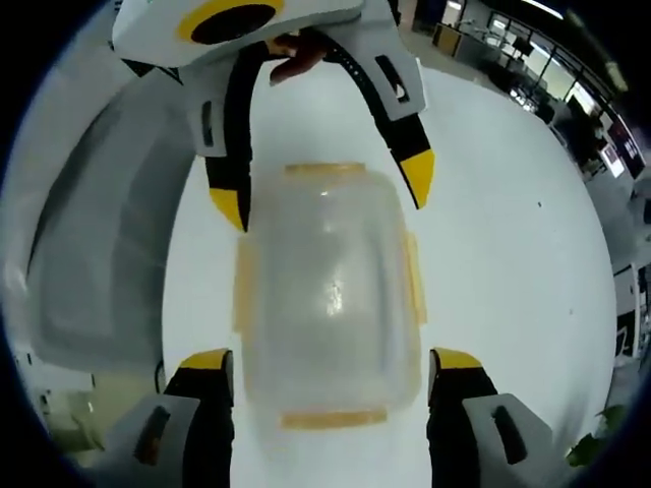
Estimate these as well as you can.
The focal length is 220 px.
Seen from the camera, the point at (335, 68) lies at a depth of 0.365m.
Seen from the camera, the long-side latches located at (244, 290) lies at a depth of 0.194m.
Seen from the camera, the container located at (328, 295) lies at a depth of 0.196m.
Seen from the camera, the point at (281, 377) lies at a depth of 0.168m.
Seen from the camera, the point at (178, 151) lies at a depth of 0.260m.
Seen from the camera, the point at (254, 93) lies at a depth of 0.319m.
